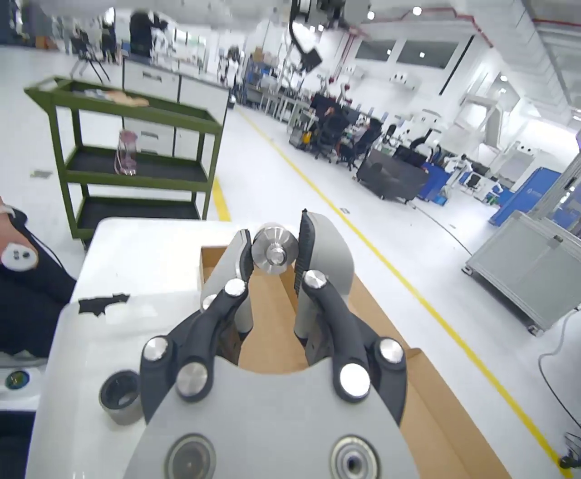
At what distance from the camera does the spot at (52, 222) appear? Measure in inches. About 44.8 inches.
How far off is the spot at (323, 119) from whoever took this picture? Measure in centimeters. About 355.7 centimeters.
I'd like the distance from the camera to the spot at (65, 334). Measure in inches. About 10.7 inches.
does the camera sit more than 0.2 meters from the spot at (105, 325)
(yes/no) Yes.
